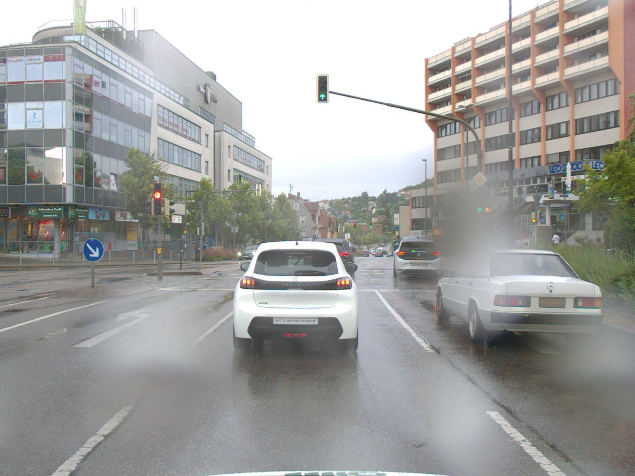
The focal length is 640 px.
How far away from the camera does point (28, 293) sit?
52.5 ft

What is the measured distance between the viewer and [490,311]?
894cm

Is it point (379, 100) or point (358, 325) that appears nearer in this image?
point (358, 325)

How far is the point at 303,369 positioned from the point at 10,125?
51.1m

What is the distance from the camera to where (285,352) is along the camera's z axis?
7856 millimetres

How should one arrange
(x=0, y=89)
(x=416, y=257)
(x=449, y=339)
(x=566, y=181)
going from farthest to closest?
(x=566, y=181) > (x=0, y=89) > (x=416, y=257) > (x=449, y=339)

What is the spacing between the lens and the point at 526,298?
8571 mm

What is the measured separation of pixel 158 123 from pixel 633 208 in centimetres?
5204

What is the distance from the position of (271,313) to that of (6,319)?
6.01 m

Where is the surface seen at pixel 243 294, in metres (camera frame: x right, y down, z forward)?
(-0.94, 0.69, 8.07)

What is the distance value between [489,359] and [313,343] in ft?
7.66

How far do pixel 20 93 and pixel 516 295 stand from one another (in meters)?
51.5

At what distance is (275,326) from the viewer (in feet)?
25.3

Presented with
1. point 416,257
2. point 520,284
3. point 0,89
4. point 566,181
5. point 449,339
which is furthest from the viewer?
point 566,181

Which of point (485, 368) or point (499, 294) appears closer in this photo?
point (485, 368)

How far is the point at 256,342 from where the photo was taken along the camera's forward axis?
8273mm

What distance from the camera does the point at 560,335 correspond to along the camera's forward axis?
8.61 metres

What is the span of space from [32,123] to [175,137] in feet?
81.6

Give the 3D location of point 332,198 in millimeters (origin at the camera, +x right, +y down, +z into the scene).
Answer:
(195, -474, 8143)

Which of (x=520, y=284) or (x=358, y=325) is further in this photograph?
(x=520, y=284)

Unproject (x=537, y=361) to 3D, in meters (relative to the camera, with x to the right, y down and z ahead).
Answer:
(2.85, 1.53, 8.39)

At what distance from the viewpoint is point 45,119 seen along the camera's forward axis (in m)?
50.8

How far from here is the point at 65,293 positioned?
52.7 feet
